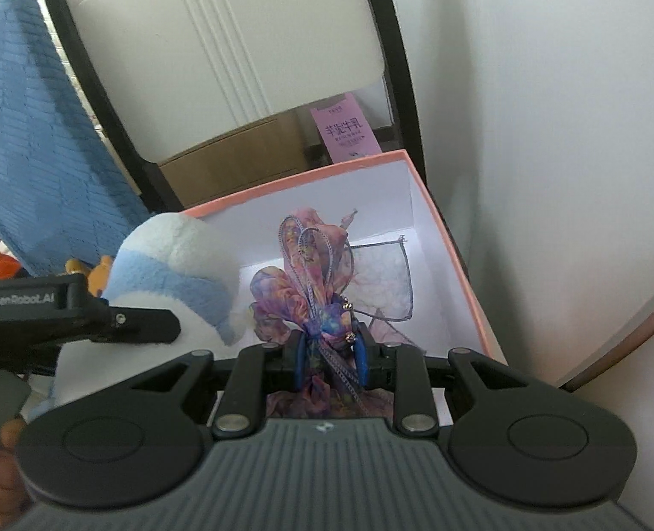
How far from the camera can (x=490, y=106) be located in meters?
0.293

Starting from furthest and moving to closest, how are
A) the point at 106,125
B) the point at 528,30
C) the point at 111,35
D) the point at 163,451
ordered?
the point at 106,125 → the point at 111,35 → the point at 528,30 → the point at 163,451

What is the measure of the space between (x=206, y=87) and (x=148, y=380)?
0.974ft

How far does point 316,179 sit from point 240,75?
0.136 meters

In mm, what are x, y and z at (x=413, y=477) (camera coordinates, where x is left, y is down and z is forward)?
(-14, 35, 41)

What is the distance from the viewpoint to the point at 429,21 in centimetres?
34.9

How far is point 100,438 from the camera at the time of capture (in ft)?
0.137

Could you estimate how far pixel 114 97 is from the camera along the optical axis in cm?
24.2

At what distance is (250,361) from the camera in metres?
0.083

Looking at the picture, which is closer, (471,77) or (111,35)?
(111,35)

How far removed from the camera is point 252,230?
36.4cm

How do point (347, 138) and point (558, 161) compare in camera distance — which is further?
point (347, 138)

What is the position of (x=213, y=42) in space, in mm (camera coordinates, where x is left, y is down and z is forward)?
(109, -214, 228)

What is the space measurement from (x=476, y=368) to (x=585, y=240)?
0.630ft

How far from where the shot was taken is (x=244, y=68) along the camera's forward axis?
25.3 cm

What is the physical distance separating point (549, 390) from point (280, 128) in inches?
27.10

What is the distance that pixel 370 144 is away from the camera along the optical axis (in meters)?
0.865

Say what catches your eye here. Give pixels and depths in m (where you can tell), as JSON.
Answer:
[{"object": "black-framed chair", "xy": [107, 119], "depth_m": 0.246}, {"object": "plush", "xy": [171, 273]}, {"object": "purple-pink ribbon bow", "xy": [308, 286]}, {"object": "cardboard box", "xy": [235, 162], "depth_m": 0.661}]
